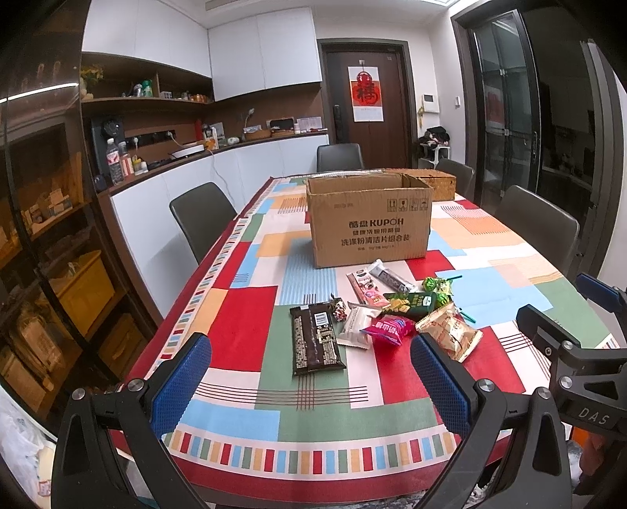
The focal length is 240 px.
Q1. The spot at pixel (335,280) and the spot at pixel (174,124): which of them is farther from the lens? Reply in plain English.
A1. It's the spot at pixel (174,124).

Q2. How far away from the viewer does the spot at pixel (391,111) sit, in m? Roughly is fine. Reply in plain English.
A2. 2.2 m.

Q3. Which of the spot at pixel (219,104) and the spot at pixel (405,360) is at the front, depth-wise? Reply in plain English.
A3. The spot at pixel (405,360) is closer to the camera.

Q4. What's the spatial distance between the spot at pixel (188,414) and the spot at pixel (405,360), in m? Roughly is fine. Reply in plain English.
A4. About 0.3 m, straight-line.

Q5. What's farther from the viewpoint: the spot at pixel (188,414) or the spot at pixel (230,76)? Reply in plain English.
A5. the spot at pixel (230,76)

